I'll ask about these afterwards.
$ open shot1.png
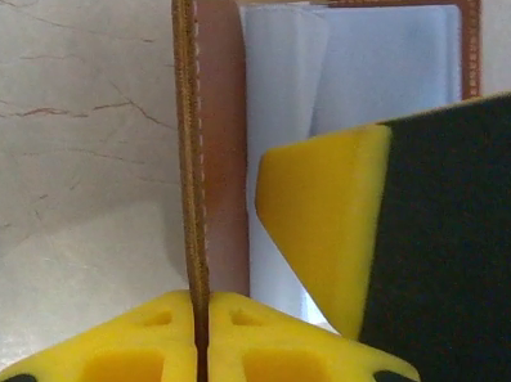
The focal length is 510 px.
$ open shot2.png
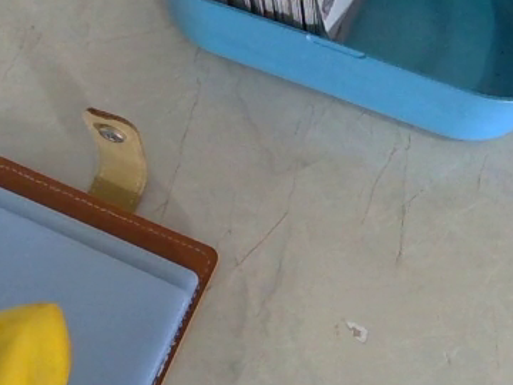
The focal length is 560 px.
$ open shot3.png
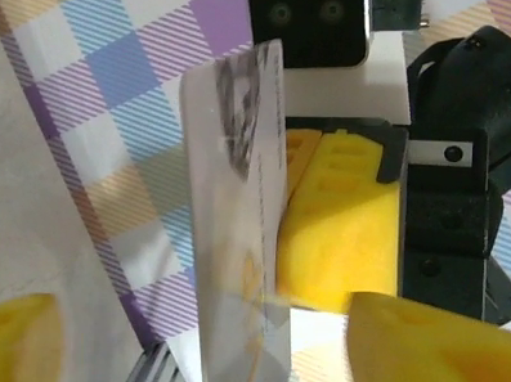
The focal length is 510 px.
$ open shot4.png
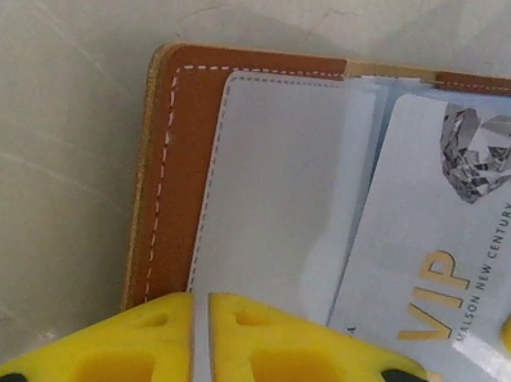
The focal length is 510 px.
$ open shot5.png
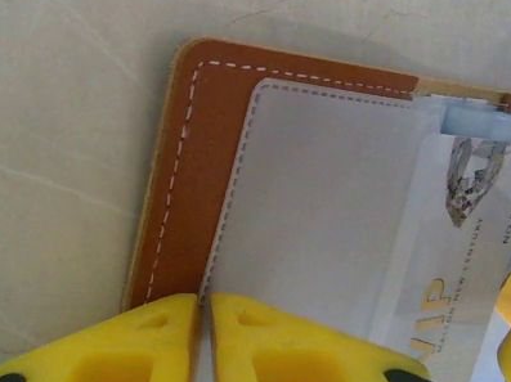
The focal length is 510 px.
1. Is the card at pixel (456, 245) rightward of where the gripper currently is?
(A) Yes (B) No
A
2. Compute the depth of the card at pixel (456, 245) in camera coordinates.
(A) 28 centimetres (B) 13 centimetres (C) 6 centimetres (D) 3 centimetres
B
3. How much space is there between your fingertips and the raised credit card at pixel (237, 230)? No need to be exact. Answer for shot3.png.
2 centimetres
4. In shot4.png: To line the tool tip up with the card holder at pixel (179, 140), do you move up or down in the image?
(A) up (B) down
A
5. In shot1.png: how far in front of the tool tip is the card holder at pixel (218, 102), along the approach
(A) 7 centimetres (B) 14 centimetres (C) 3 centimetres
C
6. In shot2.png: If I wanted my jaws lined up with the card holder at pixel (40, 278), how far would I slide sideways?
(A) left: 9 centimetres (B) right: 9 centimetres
A
